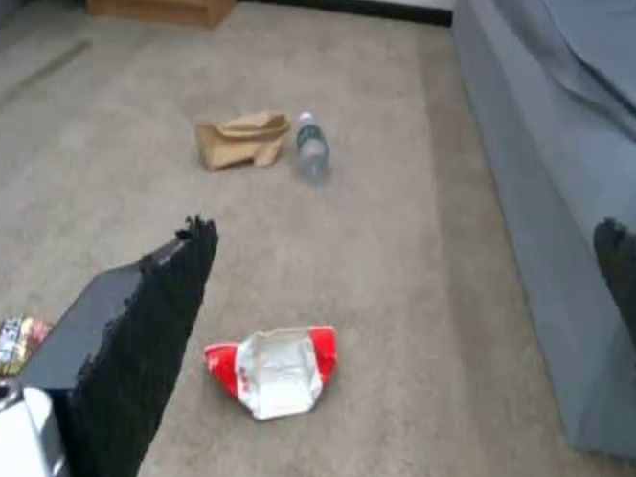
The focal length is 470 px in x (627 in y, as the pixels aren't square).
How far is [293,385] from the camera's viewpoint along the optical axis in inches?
22.21

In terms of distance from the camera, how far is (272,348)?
55.3 cm

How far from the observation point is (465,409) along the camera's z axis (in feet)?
1.869

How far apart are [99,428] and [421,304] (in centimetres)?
65.7

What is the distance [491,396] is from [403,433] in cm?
13.0

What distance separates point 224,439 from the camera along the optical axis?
21.35 inches

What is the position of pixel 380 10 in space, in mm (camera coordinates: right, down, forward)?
(244, -658, 1779)

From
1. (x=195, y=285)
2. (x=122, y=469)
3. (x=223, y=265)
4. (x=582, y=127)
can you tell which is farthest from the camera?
(x=223, y=265)

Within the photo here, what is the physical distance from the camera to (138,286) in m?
0.084

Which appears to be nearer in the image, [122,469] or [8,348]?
[122,469]

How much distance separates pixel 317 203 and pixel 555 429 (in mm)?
498

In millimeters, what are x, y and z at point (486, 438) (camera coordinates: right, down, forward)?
(202, 180, 542)

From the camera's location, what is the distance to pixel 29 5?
159.7 cm

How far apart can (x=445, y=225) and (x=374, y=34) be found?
0.945 m

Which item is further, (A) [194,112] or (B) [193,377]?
(A) [194,112]

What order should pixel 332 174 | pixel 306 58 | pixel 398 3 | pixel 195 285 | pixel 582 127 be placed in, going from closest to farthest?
pixel 195 285
pixel 582 127
pixel 332 174
pixel 306 58
pixel 398 3

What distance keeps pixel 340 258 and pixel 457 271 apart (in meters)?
0.194

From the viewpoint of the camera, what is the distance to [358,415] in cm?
56.5

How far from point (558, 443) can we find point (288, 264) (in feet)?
1.413

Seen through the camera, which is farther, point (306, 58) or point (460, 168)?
point (306, 58)

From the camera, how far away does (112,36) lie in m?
1.452

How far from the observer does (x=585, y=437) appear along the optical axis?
1.680ft

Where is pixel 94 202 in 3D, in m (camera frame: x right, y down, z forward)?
(-0.387, -0.047, 0.862)
